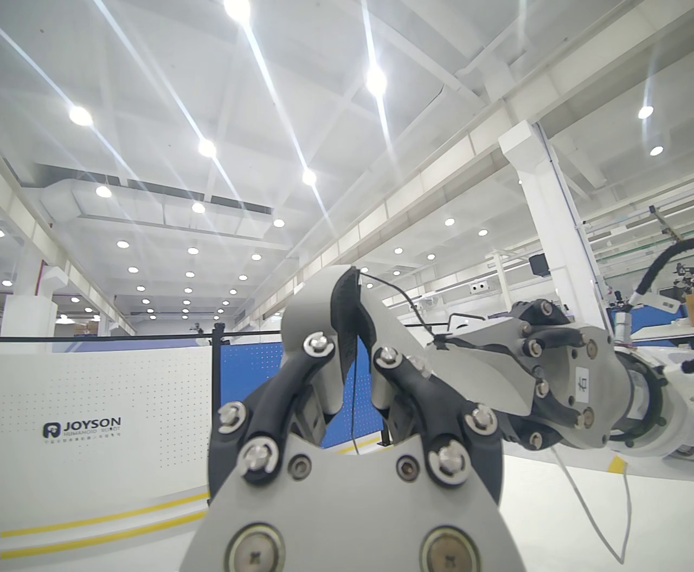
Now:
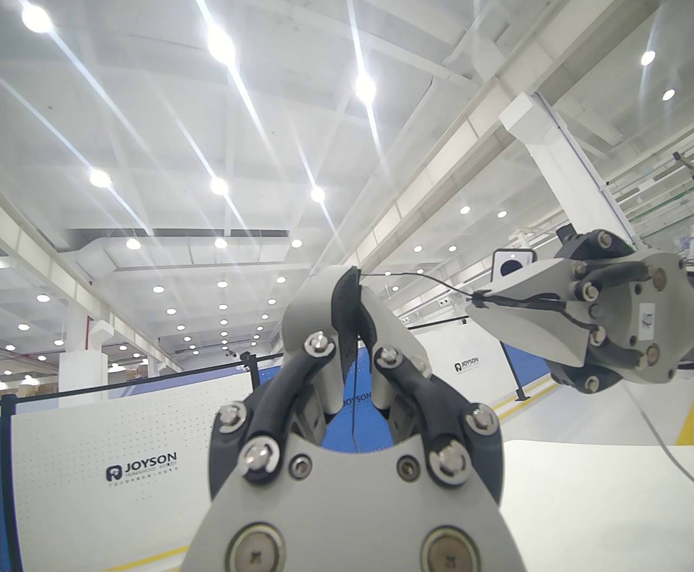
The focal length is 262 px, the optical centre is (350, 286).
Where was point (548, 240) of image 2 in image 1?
[520, 265]
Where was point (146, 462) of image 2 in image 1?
[88, 424]
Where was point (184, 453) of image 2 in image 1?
[130, 419]
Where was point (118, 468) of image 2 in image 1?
[56, 425]
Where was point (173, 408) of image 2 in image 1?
[124, 371]
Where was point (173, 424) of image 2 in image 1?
[122, 388]
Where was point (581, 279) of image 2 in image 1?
moved
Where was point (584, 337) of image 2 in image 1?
moved
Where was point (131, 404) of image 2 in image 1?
[79, 361]
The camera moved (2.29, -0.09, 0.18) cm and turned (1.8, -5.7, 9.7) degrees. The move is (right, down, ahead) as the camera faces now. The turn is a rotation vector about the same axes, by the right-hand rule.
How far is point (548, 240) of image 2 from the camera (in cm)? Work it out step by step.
Match in image 1: (520, 265)
Lens distortion: small
Corrected for the turn = (520, 265) rotated by (-1.8, 5.7, -9.7) degrees = (553, 239)
Disparity in x = 553 - 548 = 5 px, too small to triangulate
Depth ~ 469.7 cm
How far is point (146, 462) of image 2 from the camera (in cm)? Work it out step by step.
Match in image 1: (88, 424)
Lens distortion: too large to triangulate
Depth ~ 119.8 cm
